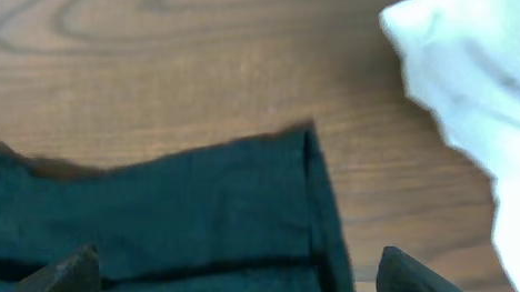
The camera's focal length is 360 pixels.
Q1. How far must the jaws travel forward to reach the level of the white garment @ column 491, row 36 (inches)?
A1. Approximately 4.5 inches.

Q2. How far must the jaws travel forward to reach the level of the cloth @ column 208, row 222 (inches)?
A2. Approximately 5.8 inches.

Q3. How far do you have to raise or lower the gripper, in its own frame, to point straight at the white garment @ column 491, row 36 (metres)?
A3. Shift 0.046 metres up.

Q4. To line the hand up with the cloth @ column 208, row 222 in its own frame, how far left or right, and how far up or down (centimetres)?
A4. Shift 2.3 centimetres left and 9.4 centimetres down.

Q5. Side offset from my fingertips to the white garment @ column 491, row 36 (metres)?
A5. From here, 0.126 metres right.

